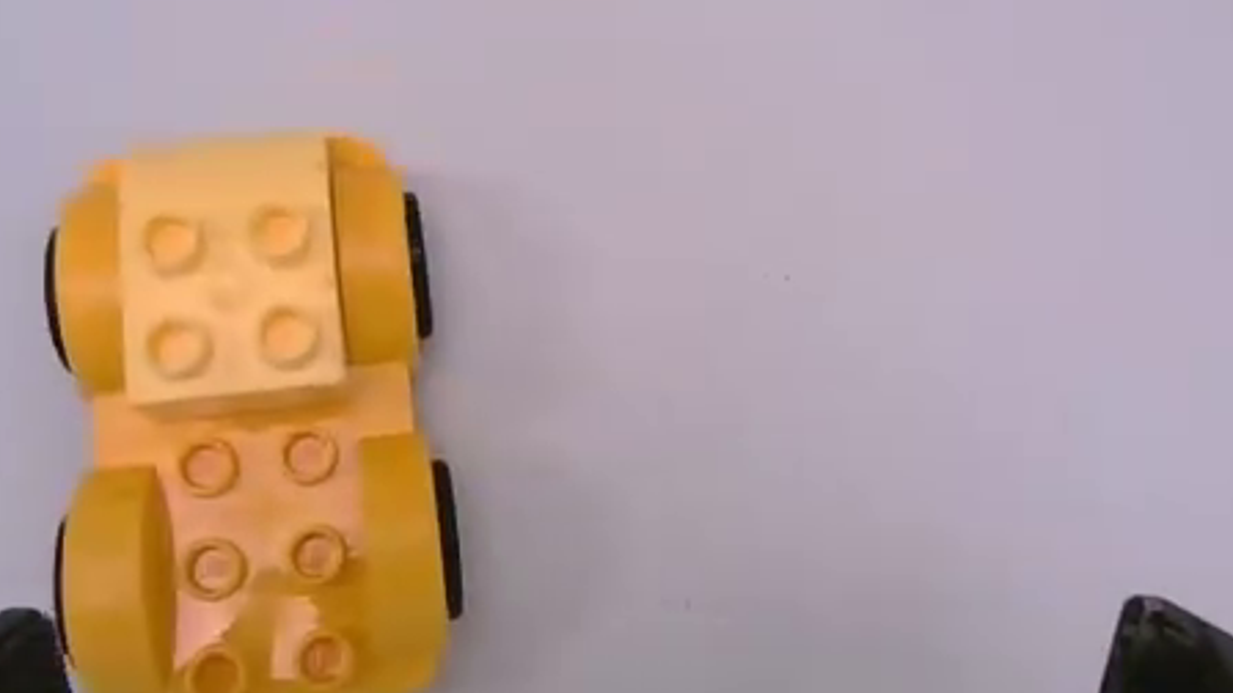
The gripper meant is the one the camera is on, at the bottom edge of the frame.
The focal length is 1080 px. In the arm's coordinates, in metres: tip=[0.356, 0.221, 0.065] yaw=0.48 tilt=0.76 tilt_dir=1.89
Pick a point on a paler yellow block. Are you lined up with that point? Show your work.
Paler yellow block: at (235, 273)
Spot straight below the gripper: (496, 632)
Gap right in the image ≈ -0.044 m
Gap up in the image ≈ 0.054 m
Image right, in the arm's axes = (cos(yaw), sin(yaw)) = (cos(0.48), sin(0.48)) = (0.887, 0.462)
Image up, in the arm's axes = (-sin(yaw), cos(yaw)) = (-0.462, 0.887)
Move = gap right × image right + gap up × image up = -0.044 × (0.887, 0.462) + 0.054 × (-0.462, 0.887) = (-0.064, 0.028) m
Target = tip + move = (0.356, 0.221) + (-0.064, 0.028) = (0.292, 0.249) m
Distance to move = √((-0.064)² + 0.028²) = 0.070 m
Lined up (within 0.02 m)? 0.070 ≥ 0.02, so no
